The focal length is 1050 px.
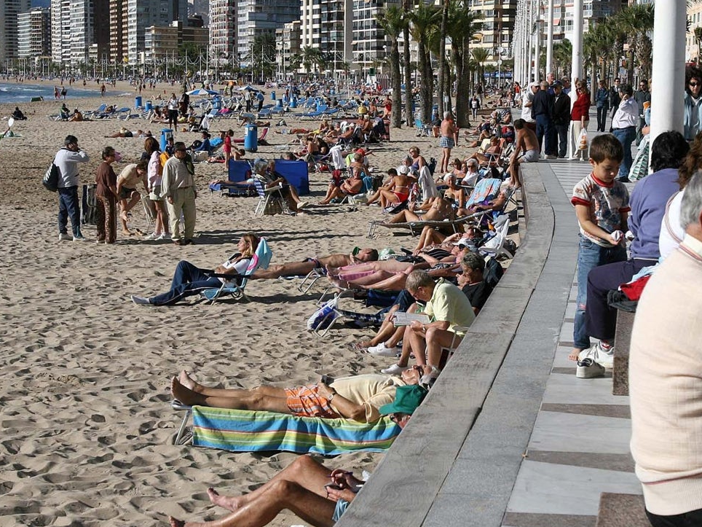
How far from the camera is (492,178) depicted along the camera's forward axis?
1732 centimetres

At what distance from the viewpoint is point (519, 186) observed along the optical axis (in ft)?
54.5

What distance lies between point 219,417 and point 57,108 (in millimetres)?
71674

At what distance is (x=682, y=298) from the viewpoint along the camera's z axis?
2523 mm

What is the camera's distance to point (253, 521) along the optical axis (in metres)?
4.70

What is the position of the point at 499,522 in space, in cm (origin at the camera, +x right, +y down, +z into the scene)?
(54, 93, 379)

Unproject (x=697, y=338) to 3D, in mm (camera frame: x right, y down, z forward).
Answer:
(827, 179, 2502)

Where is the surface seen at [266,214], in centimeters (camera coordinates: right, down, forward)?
(-142, -82, 1766)

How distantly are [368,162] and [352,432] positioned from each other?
19.1m

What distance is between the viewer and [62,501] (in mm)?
5244

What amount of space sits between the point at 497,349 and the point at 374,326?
2.94m

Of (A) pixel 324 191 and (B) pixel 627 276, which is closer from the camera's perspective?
(B) pixel 627 276

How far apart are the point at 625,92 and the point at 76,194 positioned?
813cm

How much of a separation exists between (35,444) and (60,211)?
9345mm

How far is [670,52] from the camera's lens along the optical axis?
817cm

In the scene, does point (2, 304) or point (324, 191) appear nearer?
point (2, 304)

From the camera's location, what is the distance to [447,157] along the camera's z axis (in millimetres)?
23960

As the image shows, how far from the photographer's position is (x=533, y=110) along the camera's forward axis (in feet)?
65.3

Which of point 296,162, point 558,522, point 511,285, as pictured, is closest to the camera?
point 558,522

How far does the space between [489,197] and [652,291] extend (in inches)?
518

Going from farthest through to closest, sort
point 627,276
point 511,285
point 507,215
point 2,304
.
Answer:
point 507,215 → point 2,304 → point 511,285 → point 627,276

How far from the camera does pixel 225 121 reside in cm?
4863
